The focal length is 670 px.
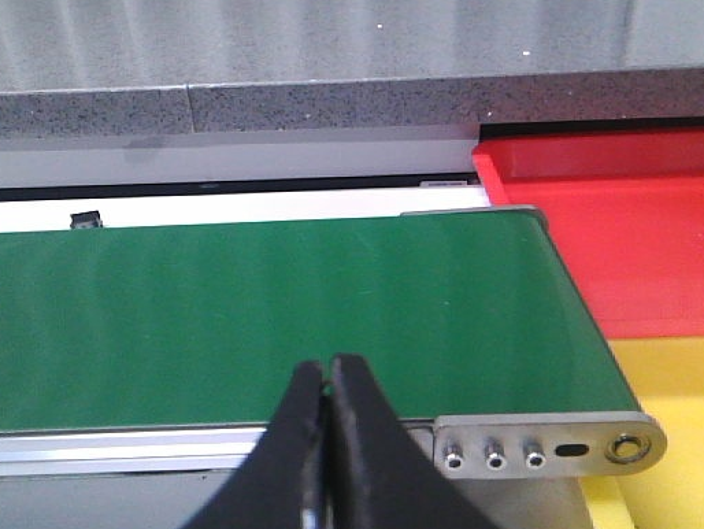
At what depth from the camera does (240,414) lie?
0.825 ft

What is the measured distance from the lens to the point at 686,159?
0.529 m

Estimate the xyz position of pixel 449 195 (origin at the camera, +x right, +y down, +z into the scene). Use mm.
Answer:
(78, -55, 536)

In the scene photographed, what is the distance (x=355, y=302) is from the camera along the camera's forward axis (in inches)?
12.05

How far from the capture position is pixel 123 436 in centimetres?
24.7

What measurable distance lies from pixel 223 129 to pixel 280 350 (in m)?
0.280

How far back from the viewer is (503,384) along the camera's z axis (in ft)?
0.850

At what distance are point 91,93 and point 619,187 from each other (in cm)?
40.9

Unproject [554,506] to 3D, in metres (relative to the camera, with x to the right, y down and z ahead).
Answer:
(0.077, 0.092, 0.269)

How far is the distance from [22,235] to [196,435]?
0.621ft

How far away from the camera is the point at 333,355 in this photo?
0.276m

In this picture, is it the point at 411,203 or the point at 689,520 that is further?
the point at 411,203

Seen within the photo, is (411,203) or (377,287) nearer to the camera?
(377,287)

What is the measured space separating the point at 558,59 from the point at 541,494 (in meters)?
0.353

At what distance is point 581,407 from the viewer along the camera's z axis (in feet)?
0.815

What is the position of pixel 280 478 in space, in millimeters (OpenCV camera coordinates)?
(-8, 24, 78)

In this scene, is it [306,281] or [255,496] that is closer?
[255,496]

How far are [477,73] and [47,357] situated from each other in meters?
0.351

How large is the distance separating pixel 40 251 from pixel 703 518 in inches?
13.01

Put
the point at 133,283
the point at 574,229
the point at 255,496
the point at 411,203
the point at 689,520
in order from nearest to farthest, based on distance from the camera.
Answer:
1. the point at 255,496
2. the point at 689,520
3. the point at 133,283
4. the point at 574,229
5. the point at 411,203

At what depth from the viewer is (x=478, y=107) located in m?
0.501

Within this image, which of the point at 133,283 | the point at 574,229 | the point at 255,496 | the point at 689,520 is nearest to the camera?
the point at 255,496

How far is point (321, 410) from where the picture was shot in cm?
9.4
